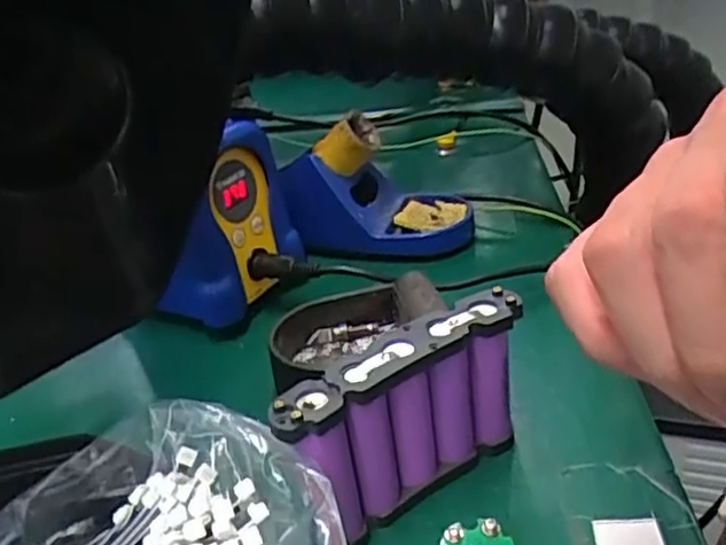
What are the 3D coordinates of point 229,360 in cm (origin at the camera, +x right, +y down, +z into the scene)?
(-7.9, 5.3, 43.5)

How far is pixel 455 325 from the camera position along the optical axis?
0.304m

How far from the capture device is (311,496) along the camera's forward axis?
0.254 m

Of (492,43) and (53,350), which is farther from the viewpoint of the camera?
(492,43)

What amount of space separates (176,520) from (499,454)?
0.517 feet

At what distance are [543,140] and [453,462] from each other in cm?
48.3

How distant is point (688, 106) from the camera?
0.984 meters

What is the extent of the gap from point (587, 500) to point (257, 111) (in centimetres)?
57.5

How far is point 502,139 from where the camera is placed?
2.416ft

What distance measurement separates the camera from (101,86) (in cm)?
29.5

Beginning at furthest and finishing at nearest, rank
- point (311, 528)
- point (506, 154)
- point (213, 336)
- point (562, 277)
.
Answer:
1. point (506, 154)
2. point (213, 336)
3. point (311, 528)
4. point (562, 277)

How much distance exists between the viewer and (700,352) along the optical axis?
5.67 inches

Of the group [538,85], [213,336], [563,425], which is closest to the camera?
[563,425]

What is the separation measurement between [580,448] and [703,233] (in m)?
0.216

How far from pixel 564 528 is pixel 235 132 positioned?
28.6 centimetres

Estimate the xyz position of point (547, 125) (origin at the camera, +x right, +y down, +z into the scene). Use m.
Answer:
(0.189, -0.150, 0.742)

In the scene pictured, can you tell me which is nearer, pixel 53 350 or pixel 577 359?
pixel 53 350

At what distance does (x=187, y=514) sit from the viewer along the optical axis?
238 mm

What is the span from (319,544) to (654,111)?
55.7 centimetres

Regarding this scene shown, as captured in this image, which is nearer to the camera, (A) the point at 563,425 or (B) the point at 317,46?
(A) the point at 563,425

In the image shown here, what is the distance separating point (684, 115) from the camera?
38.38 inches

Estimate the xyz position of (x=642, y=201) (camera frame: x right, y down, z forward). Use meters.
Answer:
(0.065, -0.016, 0.166)

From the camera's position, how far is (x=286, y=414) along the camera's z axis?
0.262 m
